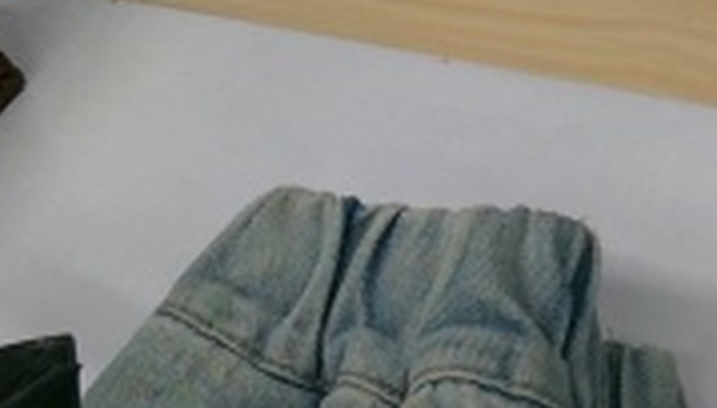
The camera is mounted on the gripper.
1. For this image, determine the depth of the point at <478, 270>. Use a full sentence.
The range from the camera to the point at <478, 270> is 173 mm.
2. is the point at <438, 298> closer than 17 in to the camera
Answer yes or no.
Yes
